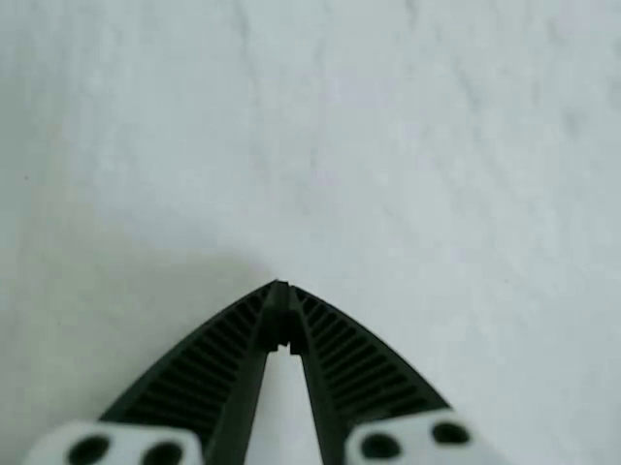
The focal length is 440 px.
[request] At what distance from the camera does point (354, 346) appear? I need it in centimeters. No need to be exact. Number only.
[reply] 10
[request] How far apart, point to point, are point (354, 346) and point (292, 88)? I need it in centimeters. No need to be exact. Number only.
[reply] 9
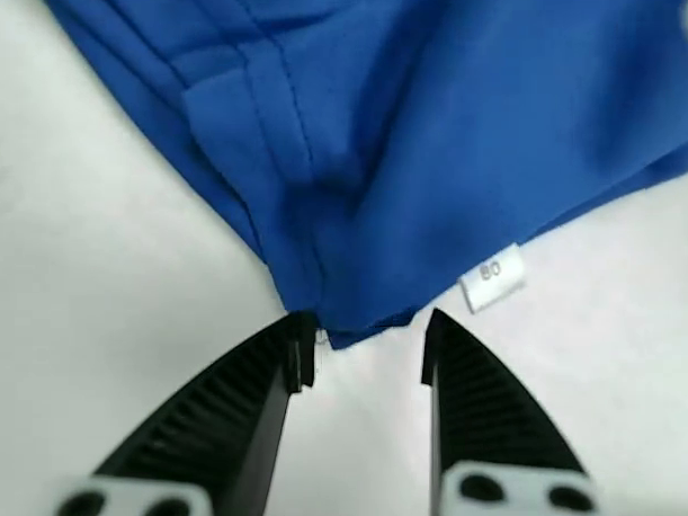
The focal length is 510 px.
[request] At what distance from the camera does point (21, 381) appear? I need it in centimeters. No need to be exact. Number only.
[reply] 15
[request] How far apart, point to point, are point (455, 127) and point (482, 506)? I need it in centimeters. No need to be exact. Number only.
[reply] 8
